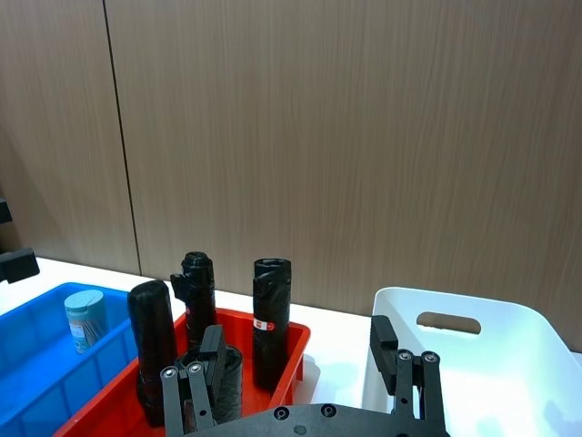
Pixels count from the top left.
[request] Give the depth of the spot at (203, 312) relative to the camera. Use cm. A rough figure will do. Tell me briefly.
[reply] It's roughly 46 cm from the lens.
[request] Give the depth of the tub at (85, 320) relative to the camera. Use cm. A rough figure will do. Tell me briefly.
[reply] It's roughly 48 cm from the lens.
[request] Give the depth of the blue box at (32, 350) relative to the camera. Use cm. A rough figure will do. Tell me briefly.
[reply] It's roughly 51 cm from the lens.
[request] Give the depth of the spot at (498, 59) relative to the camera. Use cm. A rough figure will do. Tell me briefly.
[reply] It's roughly 45 cm from the lens.
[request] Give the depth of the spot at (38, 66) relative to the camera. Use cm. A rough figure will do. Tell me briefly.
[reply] It's roughly 66 cm from the lens.
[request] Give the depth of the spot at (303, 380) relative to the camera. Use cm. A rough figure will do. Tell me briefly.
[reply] It's roughly 48 cm from the lens.
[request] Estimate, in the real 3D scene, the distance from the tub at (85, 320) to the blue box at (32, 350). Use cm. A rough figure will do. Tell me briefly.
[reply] Looks like 11 cm.
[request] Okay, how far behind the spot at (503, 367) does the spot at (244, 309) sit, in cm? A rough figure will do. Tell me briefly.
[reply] Around 19 cm deeper.
